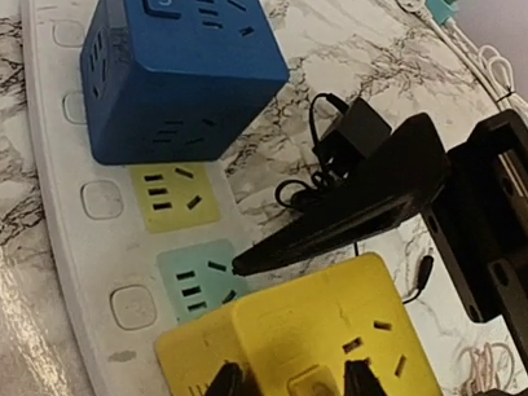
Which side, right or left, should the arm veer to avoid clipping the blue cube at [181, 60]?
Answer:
right
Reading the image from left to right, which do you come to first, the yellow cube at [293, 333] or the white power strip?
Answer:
the white power strip
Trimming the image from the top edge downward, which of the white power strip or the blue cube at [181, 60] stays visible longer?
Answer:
the white power strip
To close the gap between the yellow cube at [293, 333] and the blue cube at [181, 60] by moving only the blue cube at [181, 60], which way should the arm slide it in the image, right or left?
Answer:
right
